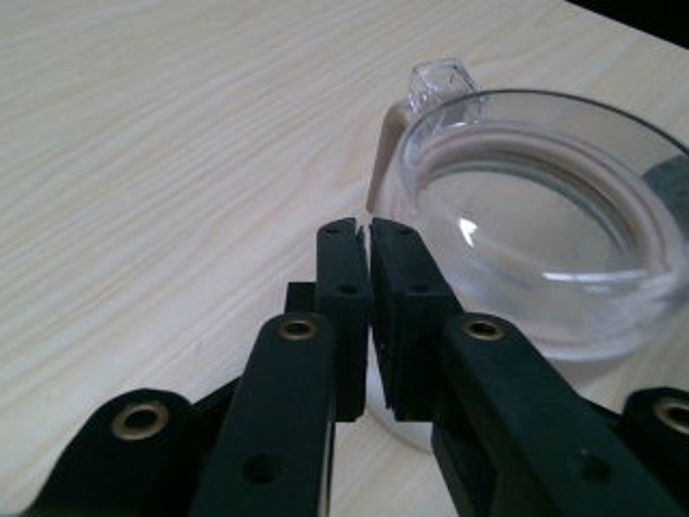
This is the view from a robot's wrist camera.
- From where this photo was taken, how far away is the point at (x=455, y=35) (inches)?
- 14.0 inches.
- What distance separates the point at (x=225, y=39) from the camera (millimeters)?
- 335 millimeters.
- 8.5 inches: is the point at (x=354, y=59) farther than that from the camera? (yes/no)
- Yes.
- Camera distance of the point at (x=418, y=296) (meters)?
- 0.079 meters.
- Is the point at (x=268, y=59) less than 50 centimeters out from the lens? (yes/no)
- Yes.
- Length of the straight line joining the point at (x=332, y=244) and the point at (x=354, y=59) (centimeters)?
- 26.7 centimeters.
